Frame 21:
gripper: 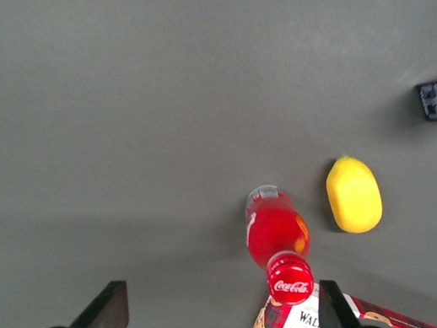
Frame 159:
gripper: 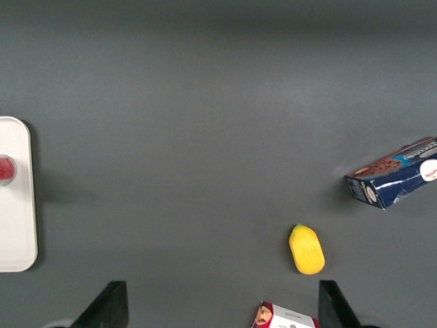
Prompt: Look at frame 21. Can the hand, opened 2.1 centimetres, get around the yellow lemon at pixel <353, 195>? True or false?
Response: false

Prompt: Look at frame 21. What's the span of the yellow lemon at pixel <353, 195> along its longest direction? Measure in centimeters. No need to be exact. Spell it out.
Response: eight centimetres

